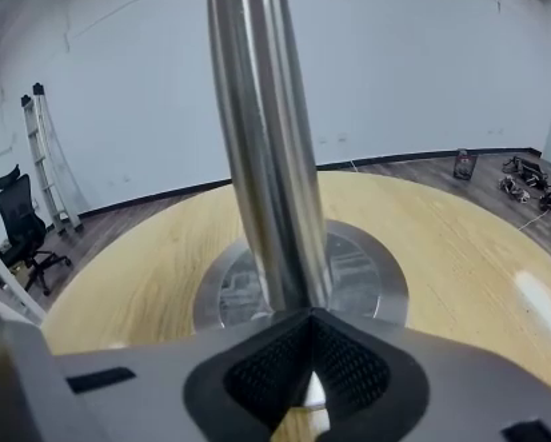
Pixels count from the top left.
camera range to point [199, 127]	195.0 cm
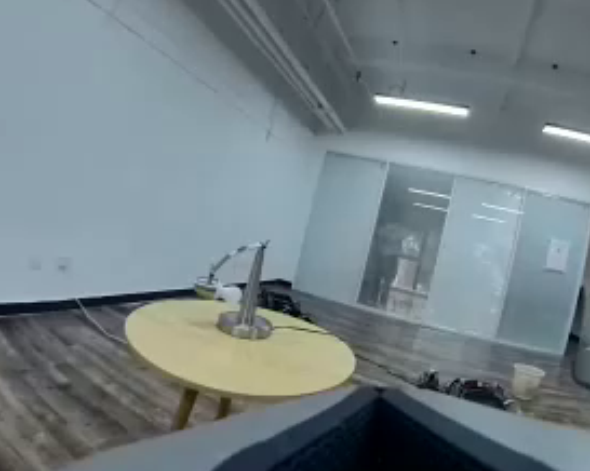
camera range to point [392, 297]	475.8 cm
